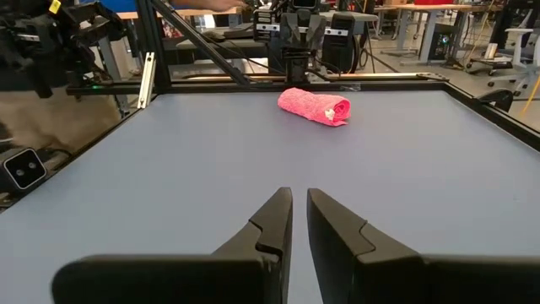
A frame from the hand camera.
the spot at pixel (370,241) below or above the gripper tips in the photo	below
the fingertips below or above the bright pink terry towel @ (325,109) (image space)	below
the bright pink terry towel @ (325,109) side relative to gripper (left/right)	right
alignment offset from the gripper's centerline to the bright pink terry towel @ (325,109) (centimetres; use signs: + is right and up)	9.3, -5.2
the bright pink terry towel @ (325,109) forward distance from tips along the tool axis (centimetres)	43.5
